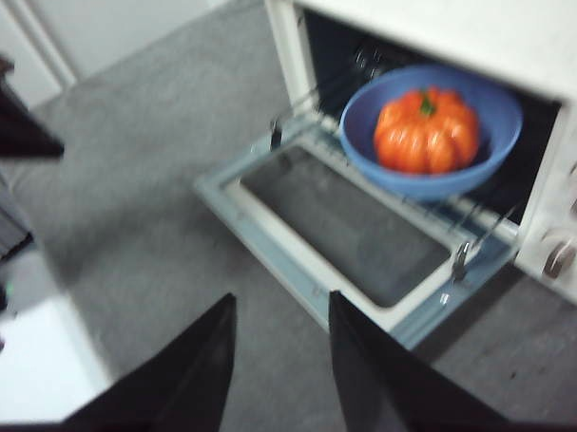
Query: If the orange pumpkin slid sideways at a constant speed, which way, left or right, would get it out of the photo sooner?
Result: right
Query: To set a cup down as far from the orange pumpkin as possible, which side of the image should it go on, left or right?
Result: left
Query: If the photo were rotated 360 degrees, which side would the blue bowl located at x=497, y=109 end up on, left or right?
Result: right
